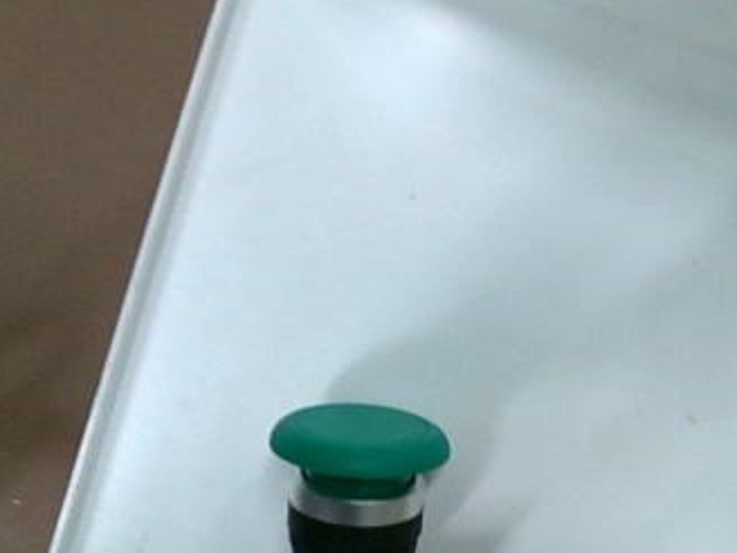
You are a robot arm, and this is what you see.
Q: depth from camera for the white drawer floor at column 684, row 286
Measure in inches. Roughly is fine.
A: 8in
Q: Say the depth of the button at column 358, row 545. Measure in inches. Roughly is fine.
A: 7in
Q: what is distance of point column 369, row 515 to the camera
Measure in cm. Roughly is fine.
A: 18cm
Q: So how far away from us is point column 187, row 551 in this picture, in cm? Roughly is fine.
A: 22cm
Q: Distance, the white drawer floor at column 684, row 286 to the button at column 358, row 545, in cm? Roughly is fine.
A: 10cm
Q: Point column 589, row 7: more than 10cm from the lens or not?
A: yep
